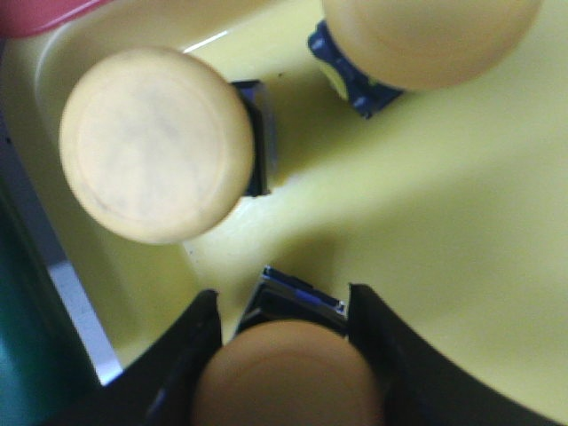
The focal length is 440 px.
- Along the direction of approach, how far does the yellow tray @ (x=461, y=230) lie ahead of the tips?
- 4.7 centimeters.
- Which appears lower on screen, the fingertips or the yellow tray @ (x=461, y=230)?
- The fingertips.
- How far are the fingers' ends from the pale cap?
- 6.1 centimeters.
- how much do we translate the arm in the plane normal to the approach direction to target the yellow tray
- 6.1 centimeters right; 0.6 centimeters up.
